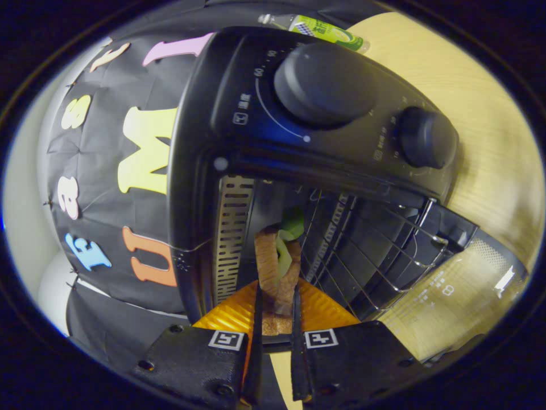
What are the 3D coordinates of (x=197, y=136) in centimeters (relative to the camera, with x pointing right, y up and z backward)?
(-2.8, 2.8, -5.9)

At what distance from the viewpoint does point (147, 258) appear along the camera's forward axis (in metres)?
0.584

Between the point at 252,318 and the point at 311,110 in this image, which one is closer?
the point at 311,110

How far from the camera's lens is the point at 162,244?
0.573 meters

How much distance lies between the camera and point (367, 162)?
0.231 feet

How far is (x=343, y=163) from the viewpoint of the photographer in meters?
0.070

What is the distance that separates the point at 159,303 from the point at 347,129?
3.281ft

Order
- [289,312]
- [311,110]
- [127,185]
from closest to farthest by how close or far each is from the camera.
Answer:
[311,110] < [289,312] < [127,185]

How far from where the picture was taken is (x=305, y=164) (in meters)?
0.070

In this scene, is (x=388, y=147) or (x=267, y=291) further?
(x=267, y=291)

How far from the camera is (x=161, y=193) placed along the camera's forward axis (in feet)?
1.749

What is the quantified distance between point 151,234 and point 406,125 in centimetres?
74.3

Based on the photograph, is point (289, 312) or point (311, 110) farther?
point (289, 312)

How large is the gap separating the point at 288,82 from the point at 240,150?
0.033 m

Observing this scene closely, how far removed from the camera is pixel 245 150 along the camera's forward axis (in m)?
0.064

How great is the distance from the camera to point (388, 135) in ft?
0.214

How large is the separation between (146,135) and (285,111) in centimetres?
66.3

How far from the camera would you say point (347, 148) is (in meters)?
0.067

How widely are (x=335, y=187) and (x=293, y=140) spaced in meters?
0.030

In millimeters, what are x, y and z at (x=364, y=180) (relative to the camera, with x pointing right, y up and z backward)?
(42, 13, -76)

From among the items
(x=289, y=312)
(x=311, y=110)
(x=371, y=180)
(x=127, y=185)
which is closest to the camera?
(x=311, y=110)

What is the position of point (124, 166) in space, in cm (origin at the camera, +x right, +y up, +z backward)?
(-56.7, 17.0, -50.5)

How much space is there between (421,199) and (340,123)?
0.270ft
